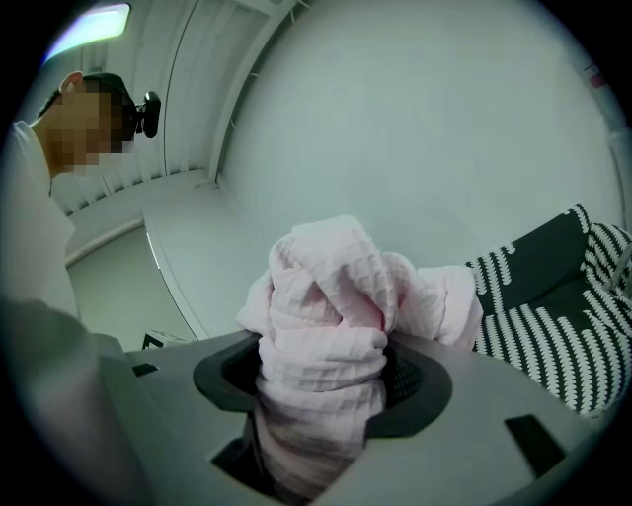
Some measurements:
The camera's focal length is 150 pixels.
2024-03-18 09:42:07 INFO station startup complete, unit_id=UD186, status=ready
Estimate depth: the cloth @ (x=331, y=295).
About 0.07 meters
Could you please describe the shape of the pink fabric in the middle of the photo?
It is bunched up into an irregular, crumpled shape with many folds.
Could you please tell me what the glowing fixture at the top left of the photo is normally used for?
It is a light, normally used to illuminate the room.
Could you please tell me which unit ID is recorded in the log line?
The unit ID is UD186.
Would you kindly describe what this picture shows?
A wide-angle view shows a crumpled pink cloth held in a dark gripper, with a black and white patterned fabric on the right and a person with a blurred face wearing a head-mounted device on the left.
